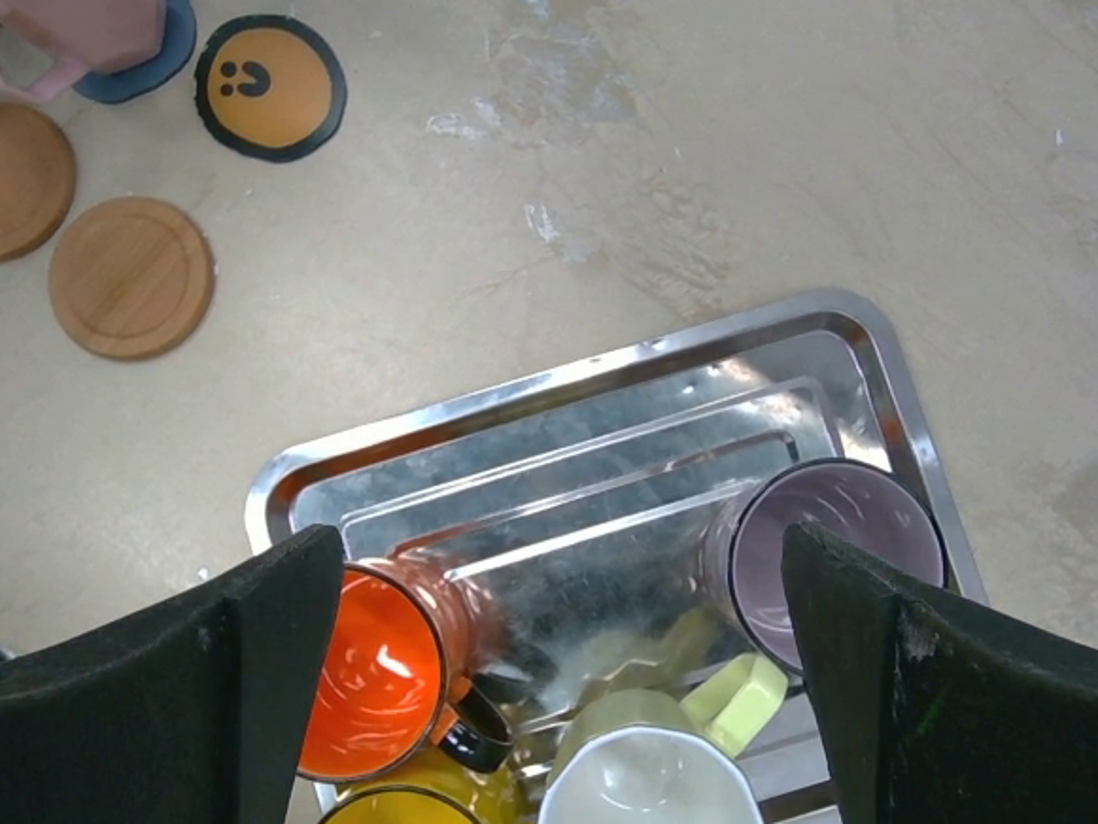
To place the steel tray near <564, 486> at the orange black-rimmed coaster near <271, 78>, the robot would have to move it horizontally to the left in the image.
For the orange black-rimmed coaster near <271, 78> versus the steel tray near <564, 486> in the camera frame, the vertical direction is up.
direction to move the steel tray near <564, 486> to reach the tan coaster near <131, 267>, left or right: left
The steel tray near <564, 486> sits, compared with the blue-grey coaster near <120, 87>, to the right in the photo.
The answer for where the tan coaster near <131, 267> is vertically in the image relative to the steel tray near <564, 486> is up.
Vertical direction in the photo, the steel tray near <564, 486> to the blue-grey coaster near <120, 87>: up.
